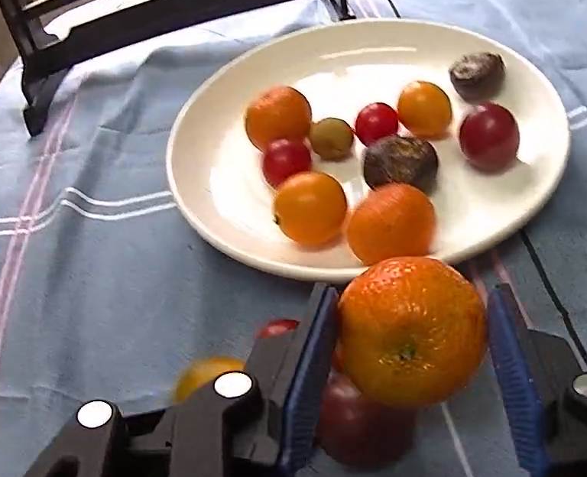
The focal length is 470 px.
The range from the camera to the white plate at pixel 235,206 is 0.29 m.
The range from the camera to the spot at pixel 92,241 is 0.30 m.
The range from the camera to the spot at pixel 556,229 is 0.23 m.
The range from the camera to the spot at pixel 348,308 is 0.13 m.
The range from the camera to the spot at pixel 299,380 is 0.09 m.
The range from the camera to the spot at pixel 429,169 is 0.25 m.
